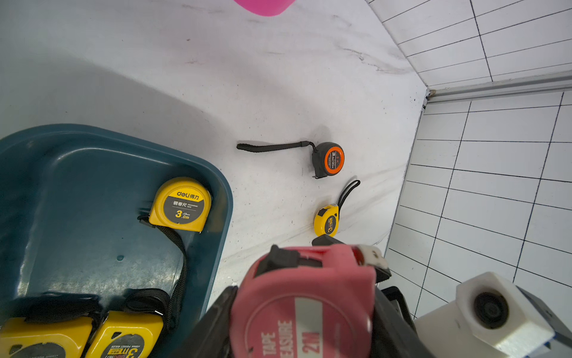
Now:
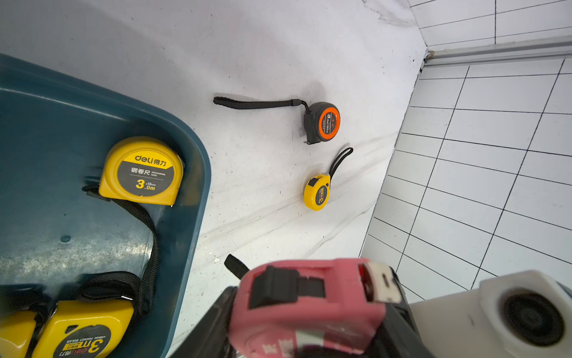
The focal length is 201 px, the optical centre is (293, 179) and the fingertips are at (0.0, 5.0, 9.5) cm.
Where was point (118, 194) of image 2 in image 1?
[162, 222]
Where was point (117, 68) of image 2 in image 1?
[169, 128]
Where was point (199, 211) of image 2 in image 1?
[222, 236]
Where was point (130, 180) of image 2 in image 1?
[171, 210]
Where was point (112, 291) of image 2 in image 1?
[148, 305]
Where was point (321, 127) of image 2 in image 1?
[327, 164]
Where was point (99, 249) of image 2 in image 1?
[142, 268]
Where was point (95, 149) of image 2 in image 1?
[148, 188]
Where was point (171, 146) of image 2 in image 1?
[203, 184]
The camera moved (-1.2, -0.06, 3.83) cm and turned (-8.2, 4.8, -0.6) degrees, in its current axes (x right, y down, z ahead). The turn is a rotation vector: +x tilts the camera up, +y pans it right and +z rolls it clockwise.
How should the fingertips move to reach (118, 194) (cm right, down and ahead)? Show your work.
Match in image 1: (162, 222)
Lens distortion: small
Without the rotation = (162, 222) rotated by (8.2, -4.8, 0.6) degrees = (139, 193)
Disparity in x = 139 - 118 = 21 px
Pixels from centre = 139 - 293 = -154 px
Depth = (focal length × move right - pixels from centre × move ahead) / disparity = (201 × (-1.2) - (-154) × 3.83) / 21 = (-241.2 - (-589.82)) / 21 = 348.62 / 21 = 16.6 cm
Right of the camera ≈ -14.6 cm
Down from the camera ≈ 1.2 cm
Offset = (right, down, depth) - fingertips = (-14.6, 1.2, 16.6) - (0.0, 5.0, 9.5) = (-14.6, -3.8, 7.1) cm
Between the fingers? no
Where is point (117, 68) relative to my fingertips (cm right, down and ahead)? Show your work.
Match in image 1: (169, 128)
Lens distortion: small, but non-square pixels can throw off triangulation
Depth by eye ≈ 16.4 cm
Right of the camera ≈ -14.5 cm
Down from the camera ≈ -8.5 cm
Offset = (right, down, depth) - fingertips = (-14.5, -8.5, 16.4) - (0.0, 5.0, 9.5) = (-14.5, -13.5, 6.9) cm
Between the fingers? no
